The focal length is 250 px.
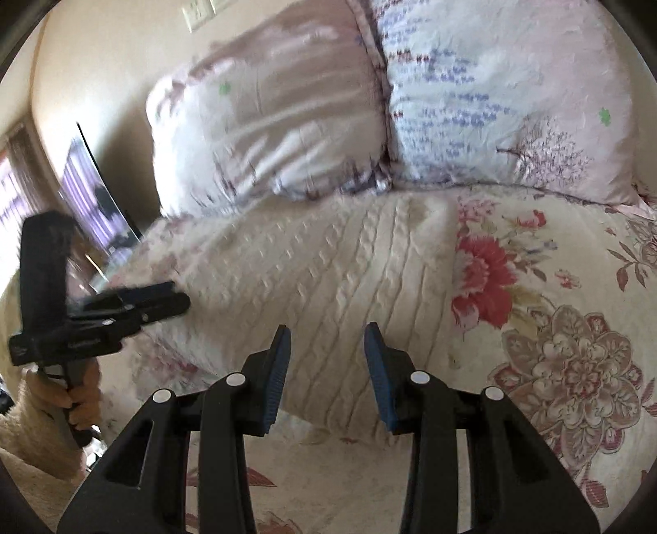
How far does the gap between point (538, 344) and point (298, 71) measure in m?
0.386

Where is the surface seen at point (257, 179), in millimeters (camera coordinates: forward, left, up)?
(356, 106, 131)

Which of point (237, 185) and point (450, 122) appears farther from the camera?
point (237, 185)

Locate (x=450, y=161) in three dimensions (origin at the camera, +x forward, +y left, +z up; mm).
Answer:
(268, -152, 130)

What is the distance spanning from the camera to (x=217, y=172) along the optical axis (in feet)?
1.193

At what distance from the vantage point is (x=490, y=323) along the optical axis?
0.155 m

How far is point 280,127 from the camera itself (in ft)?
1.000

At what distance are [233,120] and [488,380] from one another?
0.410 m

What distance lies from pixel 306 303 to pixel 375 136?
0.838 feet

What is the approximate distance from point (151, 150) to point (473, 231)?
35.55 inches

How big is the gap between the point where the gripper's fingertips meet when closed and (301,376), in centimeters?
3.1

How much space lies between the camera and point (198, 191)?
1.332ft

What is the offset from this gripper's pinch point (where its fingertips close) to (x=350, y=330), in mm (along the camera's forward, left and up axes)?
(12, -12, 0)

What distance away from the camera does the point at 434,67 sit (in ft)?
0.684

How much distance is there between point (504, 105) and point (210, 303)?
1.184ft

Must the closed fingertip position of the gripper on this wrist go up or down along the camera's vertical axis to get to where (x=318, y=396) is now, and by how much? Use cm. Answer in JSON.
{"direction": "down", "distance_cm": 3.4}

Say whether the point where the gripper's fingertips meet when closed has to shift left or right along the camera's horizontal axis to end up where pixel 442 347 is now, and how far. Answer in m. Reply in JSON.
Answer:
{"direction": "right", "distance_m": 0.059}

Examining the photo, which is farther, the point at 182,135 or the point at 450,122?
the point at 182,135

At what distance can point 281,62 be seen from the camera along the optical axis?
253 millimetres

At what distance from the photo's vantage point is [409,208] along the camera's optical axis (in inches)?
8.12

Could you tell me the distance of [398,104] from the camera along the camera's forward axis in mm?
269

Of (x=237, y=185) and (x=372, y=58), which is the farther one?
(x=237, y=185)

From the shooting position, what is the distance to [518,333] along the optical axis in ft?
0.457

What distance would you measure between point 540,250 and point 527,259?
0.024 meters

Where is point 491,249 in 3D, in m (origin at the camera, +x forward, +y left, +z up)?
(0.205, -0.155, 0.016)

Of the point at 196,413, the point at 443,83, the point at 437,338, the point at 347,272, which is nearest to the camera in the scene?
the point at 196,413

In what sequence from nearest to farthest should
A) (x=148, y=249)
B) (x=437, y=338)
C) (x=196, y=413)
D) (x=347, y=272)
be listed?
1. (x=196, y=413)
2. (x=437, y=338)
3. (x=347, y=272)
4. (x=148, y=249)
